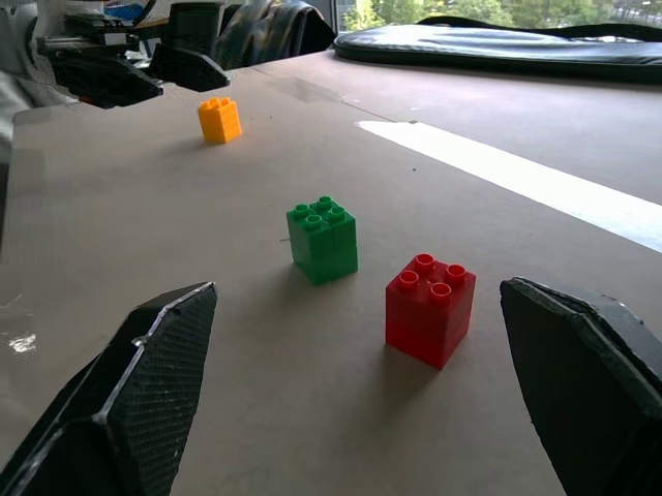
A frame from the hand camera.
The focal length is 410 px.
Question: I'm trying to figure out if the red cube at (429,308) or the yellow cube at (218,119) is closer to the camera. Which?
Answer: The red cube is nearer.

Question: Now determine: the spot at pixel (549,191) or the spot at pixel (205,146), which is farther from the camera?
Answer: The spot at pixel (205,146), I'd say.

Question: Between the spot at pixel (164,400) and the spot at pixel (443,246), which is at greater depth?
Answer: That would be the spot at pixel (443,246).

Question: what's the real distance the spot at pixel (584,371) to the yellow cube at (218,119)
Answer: It comes to 0.430 metres.

